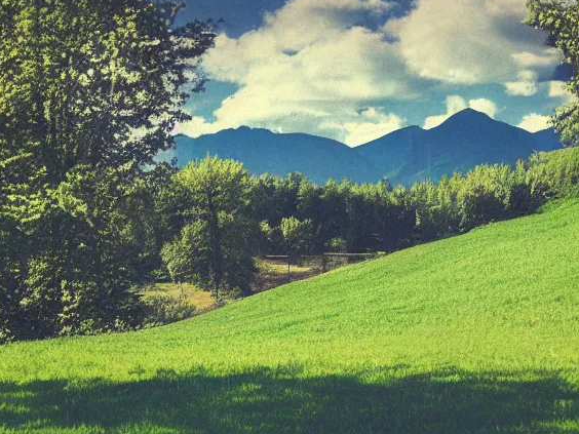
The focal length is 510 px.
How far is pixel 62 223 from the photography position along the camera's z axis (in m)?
23.6

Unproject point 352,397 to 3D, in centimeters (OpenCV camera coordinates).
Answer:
(100, 284, 800)

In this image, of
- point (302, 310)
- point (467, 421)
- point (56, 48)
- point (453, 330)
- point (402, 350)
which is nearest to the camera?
point (467, 421)

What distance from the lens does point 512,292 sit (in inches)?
889

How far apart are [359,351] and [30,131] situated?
17767mm

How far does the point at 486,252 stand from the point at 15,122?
89.4ft

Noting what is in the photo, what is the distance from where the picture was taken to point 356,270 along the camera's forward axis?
4293 cm

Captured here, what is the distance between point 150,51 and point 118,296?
12.5 m

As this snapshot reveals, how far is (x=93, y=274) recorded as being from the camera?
83.6ft

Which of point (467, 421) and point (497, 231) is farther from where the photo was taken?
point (497, 231)

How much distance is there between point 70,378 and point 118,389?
1.68 meters

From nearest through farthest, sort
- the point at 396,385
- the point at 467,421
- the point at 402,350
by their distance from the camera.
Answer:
the point at 467,421 < the point at 396,385 < the point at 402,350

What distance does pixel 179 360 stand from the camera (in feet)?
41.7

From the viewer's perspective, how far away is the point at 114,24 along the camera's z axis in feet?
78.0

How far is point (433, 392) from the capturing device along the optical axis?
27.1 ft

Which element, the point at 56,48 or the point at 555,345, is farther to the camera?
the point at 56,48

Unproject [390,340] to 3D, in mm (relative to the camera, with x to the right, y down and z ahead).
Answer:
(3415, 4155, 17124)

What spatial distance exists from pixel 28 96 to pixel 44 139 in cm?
194

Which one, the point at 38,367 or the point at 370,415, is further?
the point at 38,367

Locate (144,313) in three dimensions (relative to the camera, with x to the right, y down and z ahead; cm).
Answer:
(-814, 543, 2908)

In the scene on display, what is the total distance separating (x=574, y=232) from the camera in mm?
29325

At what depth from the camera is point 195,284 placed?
62.8 m

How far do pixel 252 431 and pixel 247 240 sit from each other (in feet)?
198
